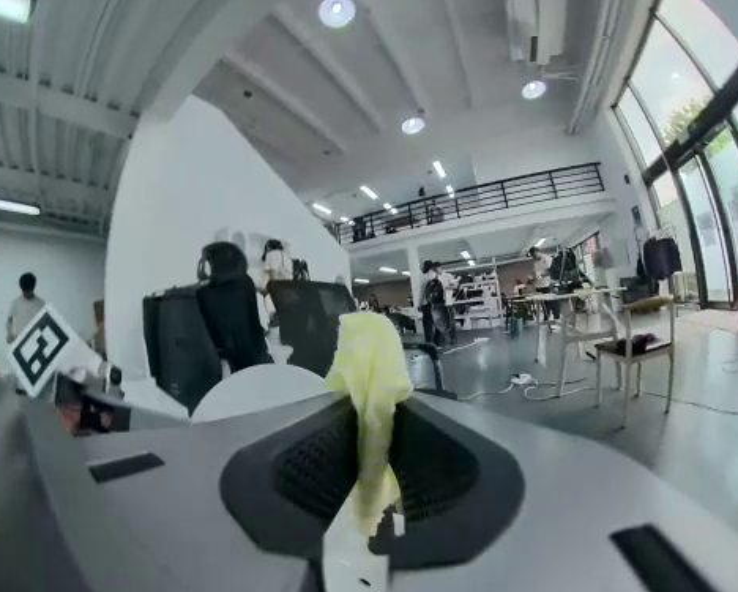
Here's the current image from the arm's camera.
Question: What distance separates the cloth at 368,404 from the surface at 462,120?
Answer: Around 6.81 m.

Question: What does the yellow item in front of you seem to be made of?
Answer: It seems to be made of soft fabric.

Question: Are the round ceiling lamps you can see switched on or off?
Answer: Switched on

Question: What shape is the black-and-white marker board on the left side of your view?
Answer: Square, tilted like a diamond

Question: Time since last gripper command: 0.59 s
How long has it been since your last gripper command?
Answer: 0.59 s

